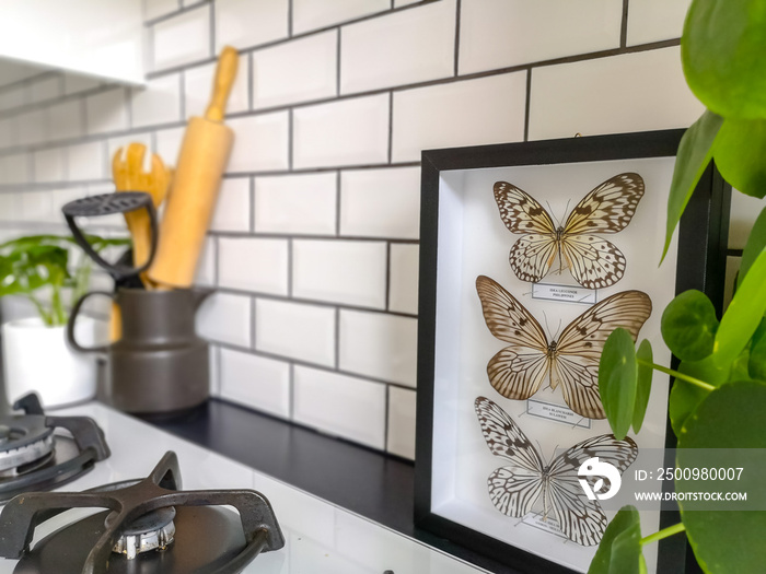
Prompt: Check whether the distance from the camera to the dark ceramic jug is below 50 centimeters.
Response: No.

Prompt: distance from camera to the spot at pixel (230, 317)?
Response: 105.9 centimeters.

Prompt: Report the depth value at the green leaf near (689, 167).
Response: 43.3 centimeters.

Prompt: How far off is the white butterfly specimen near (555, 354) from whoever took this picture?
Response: 62.0 centimeters.

